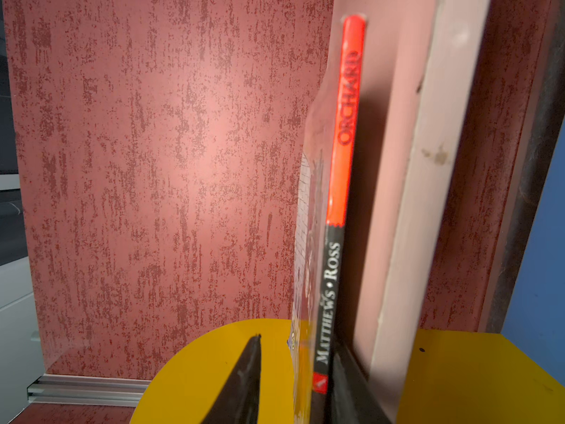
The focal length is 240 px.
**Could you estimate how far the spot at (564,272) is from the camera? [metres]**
roughly 0.233 metres

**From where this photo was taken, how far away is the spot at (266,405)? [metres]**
roughly 0.196 metres

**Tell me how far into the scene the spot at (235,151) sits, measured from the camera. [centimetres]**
roughly 45.3 centimetres

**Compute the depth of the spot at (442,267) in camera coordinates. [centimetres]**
roughly 49.5 centimetres

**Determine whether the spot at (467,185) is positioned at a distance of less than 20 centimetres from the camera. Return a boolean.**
false

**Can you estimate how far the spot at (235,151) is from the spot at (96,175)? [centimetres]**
roughly 25.9 centimetres

